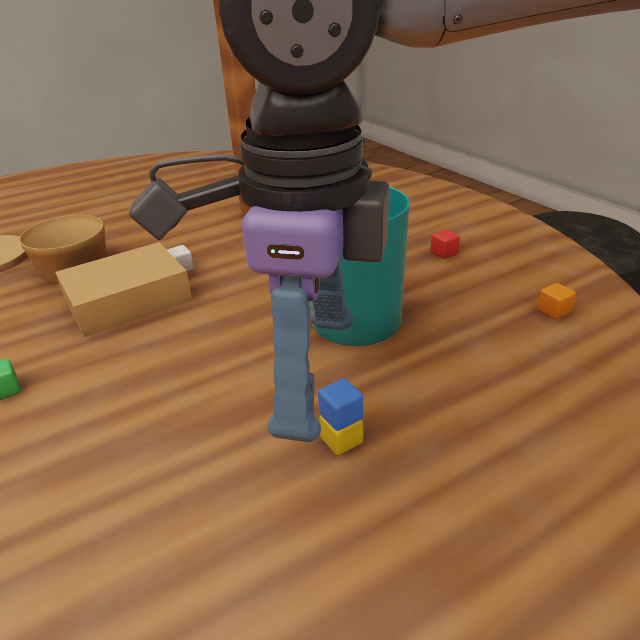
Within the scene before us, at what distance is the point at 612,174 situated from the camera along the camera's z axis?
2247 mm

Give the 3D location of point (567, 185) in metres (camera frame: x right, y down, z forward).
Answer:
(1.075, -0.584, 2.436)

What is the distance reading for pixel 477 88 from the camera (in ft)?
8.76

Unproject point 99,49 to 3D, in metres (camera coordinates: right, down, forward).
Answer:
(-1.005, -1.233, 2.556)

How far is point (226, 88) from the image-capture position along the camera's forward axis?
0.67 m

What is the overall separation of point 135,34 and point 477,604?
2895 millimetres

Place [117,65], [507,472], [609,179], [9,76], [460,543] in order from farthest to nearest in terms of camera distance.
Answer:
[117,65] > [9,76] > [609,179] > [507,472] > [460,543]

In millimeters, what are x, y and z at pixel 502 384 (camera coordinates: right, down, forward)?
(148, 52, 454)

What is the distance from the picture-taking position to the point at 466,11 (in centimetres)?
24.8

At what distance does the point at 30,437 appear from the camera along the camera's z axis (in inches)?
16.82

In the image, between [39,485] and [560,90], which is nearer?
[39,485]

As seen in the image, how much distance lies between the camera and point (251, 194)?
0.932 ft

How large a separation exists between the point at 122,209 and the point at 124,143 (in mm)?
2252

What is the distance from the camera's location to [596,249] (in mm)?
1470

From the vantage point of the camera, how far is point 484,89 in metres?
2.64

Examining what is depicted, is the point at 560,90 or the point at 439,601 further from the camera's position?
the point at 560,90

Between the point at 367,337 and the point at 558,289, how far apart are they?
0.19 m

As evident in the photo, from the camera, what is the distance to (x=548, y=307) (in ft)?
1.72

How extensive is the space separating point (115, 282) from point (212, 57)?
266.0cm

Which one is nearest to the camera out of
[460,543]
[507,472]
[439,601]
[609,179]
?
[439,601]

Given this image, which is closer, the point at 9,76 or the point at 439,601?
the point at 439,601

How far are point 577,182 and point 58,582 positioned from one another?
2522 mm

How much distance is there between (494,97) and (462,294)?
2.37m
